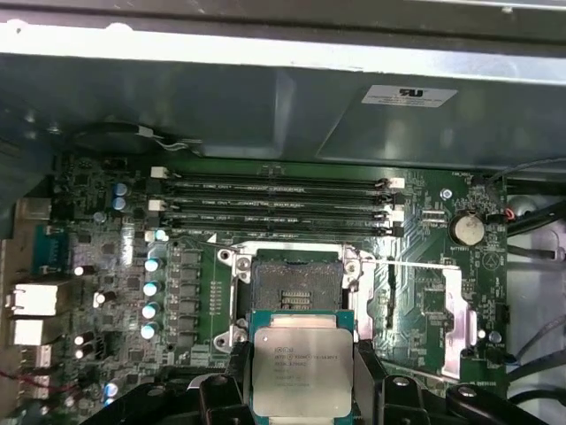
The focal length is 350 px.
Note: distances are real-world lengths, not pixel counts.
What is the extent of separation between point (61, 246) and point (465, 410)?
0.232 m

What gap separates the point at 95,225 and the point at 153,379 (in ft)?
0.347

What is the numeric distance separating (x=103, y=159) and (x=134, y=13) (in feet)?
0.553

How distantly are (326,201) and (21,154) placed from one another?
16.8 centimetres

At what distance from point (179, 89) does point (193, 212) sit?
109mm

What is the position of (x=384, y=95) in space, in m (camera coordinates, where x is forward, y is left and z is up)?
(0.125, -0.037, 0.044)

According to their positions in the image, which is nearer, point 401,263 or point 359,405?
point 359,405

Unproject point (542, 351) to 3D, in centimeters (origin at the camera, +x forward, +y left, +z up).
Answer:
(24.8, -18.6, -9.6)

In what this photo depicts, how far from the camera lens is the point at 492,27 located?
85 mm

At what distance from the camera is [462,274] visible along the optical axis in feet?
0.771

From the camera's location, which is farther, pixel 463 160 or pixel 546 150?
pixel 463 160

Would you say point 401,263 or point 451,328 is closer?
point 451,328

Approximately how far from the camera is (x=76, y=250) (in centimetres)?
22.5

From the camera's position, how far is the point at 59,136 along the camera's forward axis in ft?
0.602

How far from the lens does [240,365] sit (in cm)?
13.2

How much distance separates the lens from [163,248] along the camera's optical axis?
0.745 feet

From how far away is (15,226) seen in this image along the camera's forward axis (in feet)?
0.644

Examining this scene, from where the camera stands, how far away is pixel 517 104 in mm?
126

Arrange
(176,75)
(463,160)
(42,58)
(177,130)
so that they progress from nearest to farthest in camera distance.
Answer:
(42,58) → (176,75) → (177,130) → (463,160)

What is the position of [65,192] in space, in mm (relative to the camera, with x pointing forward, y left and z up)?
(226, 141, 16)

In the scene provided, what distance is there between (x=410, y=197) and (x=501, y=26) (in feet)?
0.521

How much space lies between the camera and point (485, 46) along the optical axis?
0.085 metres

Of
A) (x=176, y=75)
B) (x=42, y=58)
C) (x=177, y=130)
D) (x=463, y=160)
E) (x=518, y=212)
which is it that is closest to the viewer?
(x=42, y=58)
